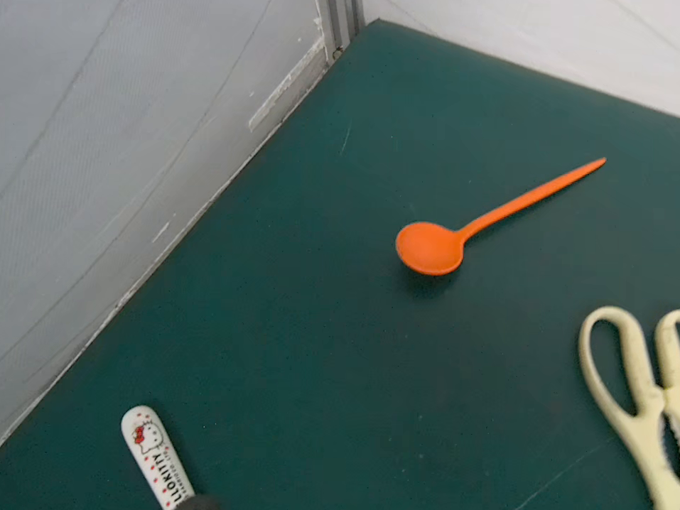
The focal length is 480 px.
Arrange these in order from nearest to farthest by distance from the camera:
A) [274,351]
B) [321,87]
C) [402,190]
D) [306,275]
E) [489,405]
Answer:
[489,405], [274,351], [306,275], [402,190], [321,87]

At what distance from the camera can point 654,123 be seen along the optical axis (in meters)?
0.34

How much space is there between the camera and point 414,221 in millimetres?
319

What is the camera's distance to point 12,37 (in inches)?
10.78

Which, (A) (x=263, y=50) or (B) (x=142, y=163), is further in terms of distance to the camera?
(A) (x=263, y=50)

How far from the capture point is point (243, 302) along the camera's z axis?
12.08 inches

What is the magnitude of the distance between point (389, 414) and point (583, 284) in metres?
0.14

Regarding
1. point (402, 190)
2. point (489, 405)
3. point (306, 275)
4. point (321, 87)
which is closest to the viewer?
point (489, 405)

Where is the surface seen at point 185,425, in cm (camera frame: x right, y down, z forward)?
(-7.5, 8.2, 27.0)

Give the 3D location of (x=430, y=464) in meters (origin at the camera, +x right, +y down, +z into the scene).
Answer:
(0.046, 0.098, 0.234)

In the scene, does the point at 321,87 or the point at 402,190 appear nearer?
the point at 402,190

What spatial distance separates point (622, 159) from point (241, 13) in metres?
0.31

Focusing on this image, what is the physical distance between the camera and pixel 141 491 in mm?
256

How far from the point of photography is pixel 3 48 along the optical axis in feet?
0.89

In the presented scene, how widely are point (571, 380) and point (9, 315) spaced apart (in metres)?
0.32

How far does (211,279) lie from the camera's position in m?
0.32

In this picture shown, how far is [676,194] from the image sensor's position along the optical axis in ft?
0.98

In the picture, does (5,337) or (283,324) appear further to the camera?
(5,337)

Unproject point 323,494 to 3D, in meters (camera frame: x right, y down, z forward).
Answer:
(-0.006, 0.108, 0.237)

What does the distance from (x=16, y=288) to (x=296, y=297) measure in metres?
0.15

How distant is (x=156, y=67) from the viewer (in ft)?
1.13

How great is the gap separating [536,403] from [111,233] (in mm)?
289

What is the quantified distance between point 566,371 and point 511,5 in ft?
0.94
